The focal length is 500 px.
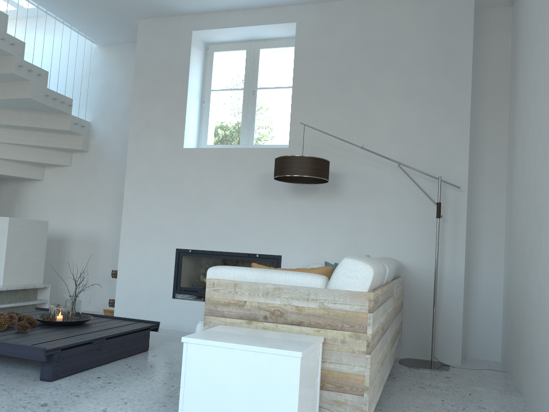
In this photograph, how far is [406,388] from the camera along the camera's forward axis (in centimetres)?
326

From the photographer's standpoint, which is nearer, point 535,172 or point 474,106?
point 535,172

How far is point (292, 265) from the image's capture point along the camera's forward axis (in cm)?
461

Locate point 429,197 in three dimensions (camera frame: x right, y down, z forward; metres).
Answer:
(1.29, -0.07, 4.12)

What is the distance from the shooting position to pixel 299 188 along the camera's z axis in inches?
184

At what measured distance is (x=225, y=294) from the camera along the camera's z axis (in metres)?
2.36

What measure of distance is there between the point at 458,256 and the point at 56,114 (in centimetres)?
463

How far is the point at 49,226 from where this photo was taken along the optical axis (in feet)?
20.2

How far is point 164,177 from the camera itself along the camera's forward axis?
513cm

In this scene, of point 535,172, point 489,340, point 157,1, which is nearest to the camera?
point 535,172

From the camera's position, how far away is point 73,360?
3.10 meters

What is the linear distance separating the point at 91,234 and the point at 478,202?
4.31m

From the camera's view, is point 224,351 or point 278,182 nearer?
point 224,351

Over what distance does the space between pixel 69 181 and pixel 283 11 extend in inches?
130

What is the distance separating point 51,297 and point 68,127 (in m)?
2.07

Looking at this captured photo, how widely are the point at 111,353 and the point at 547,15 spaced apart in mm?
3553

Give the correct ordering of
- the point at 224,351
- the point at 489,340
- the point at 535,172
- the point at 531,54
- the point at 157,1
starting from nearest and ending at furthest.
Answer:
the point at 224,351, the point at 535,172, the point at 531,54, the point at 489,340, the point at 157,1

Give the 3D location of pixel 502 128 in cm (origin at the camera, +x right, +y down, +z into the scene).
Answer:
(208, -70, 453)

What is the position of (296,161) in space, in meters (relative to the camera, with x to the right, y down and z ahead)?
(0.18, -0.36, 4.03)

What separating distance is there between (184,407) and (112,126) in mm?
4706

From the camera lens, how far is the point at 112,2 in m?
5.06

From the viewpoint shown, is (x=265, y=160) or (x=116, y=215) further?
(x=116, y=215)

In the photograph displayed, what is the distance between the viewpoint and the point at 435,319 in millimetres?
4027
